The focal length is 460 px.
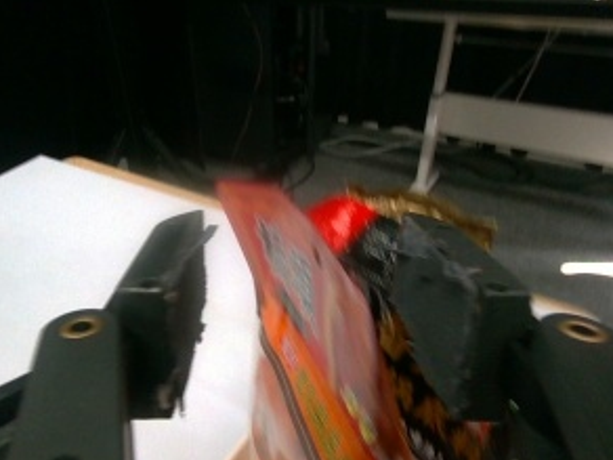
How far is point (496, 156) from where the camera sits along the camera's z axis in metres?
2.136

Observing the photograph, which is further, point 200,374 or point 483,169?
point 483,169

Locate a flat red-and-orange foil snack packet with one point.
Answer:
(305, 324)

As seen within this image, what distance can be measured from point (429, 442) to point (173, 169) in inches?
64.68

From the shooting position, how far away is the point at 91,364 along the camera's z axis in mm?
58

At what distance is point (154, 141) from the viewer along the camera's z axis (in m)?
1.681

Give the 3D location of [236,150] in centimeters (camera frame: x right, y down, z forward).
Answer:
(-27.3, -30.7, 173.5)

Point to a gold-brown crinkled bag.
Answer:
(420, 208)

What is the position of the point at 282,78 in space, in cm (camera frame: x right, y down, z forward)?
(-10.1, -61.0, 183.7)

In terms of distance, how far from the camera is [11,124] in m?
1.300

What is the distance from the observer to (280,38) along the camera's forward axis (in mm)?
1779

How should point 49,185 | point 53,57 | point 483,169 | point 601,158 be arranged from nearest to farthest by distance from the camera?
point 49,185
point 53,57
point 601,158
point 483,169

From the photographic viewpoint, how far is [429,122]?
1720 mm

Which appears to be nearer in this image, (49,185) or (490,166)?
(49,185)

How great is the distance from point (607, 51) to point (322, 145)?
1.110 m

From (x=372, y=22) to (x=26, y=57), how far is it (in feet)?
4.708

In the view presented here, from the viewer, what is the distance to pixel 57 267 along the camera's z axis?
49.5cm

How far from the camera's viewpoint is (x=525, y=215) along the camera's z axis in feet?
5.790

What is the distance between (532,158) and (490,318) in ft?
7.507
